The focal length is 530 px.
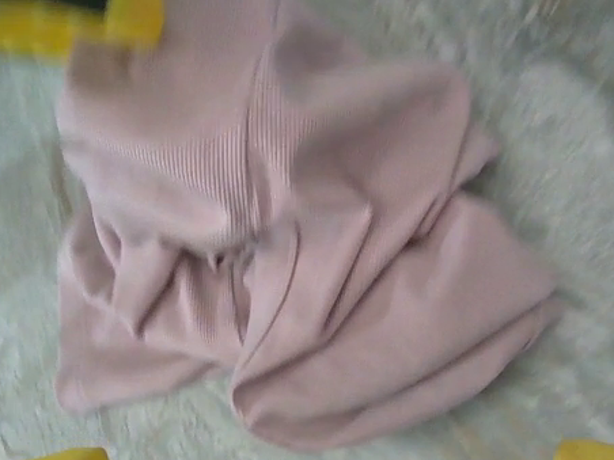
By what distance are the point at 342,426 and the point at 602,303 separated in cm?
12.1

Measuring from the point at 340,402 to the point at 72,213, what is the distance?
23.7cm

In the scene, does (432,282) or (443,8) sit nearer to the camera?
(432,282)

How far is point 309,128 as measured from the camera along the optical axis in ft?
0.643

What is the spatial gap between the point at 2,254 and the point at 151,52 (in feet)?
0.689

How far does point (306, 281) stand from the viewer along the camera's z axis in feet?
0.697

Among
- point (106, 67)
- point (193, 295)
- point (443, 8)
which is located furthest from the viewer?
point (443, 8)

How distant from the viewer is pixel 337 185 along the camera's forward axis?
0.211m

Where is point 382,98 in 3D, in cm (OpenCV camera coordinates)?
(3.1, -5.4, 22.1)

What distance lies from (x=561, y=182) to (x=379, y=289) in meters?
0.111

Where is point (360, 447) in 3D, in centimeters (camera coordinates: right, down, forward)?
(2.3, 9.3, 22.0)

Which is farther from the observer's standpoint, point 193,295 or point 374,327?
point 193,295

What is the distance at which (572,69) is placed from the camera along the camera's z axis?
0.916 feet

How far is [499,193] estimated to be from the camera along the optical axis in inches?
10.16

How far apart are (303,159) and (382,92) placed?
0.050m

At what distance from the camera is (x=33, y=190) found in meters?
0.373

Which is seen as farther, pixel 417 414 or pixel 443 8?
pixel 443 8

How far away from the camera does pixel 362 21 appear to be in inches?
13.72

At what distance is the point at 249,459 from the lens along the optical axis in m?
0.233

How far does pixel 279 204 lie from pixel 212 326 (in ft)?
0.280

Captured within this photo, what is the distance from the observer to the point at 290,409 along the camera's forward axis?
0.655 ft

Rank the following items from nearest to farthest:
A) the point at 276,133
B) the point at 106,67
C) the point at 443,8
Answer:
1. the point at 276,133
2. the point at 106,67
3. the point at 443,8

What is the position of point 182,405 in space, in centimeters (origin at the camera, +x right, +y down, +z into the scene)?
(-6.1, 8.6, 25.7)
